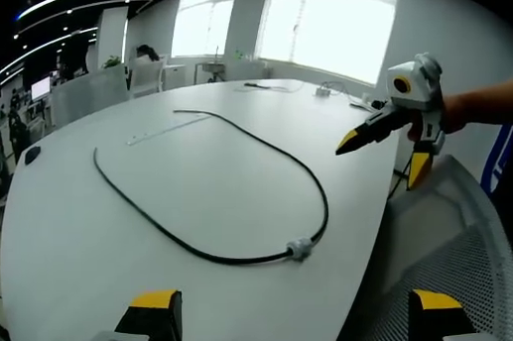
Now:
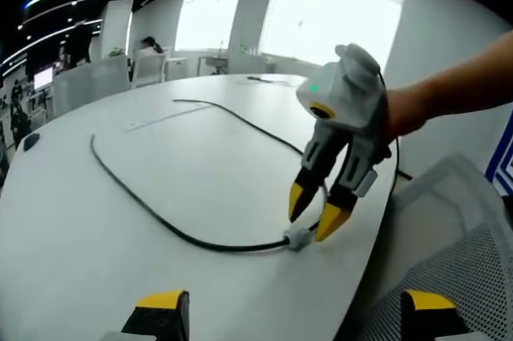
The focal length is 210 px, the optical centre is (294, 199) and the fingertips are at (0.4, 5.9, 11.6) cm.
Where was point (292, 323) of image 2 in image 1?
[296, 328]
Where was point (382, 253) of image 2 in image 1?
[382, 256]
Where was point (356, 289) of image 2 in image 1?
[356, 294]
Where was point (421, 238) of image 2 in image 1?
[419, 239]
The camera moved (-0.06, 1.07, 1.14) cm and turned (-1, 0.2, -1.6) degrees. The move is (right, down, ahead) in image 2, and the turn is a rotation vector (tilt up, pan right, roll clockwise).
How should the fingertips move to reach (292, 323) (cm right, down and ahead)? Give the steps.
Same point in image 1: (296, 328)
Lens distortion: too large to triangulate
Depth ≈ 17.2 cm
Right of the camera ≈ -0.2 cm
Down from the camera ≈ 11.6 cm
Offset = (right, down, depth) - fingertips = (-0.2, 11.6, 17.2) - (0.4, 5.9, 11.6) = (-0.6, 5.7, 5.6) cm
Would closing now pinch that exact spot? no
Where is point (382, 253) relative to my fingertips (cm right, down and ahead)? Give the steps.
Same point in image 1: (382, 256)
Lens distortion: small
Without the rotation = (382, 256) rotated by (1, -0.2, 1.6) degrees = (379, 254)
Shift in x = 379 - 382 = -3 px, too small to triangulate
Depth ≈ 28.6 cm
Right of the camera ≈ 13.1 cm
Down from the camera ≈ 8.0 cm
Offset = (right, down, depth) - fingertips = (13.1, 8.0, 28.6) - (0.4, 5.9, 11.6) = (12.7, 2.1, 17.0) cm
Would closing now pinch that exact spot? no
